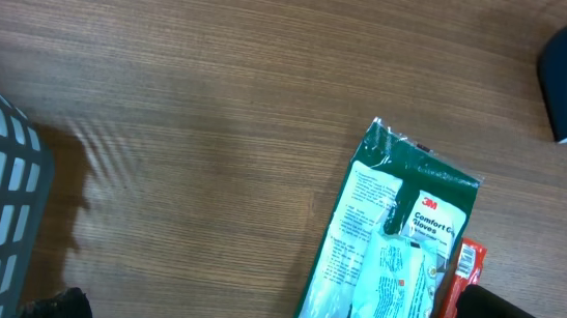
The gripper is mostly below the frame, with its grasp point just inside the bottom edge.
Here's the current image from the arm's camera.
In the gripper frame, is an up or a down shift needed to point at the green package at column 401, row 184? down
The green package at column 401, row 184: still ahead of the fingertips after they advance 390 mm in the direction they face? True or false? false
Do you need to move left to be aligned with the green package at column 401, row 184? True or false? false
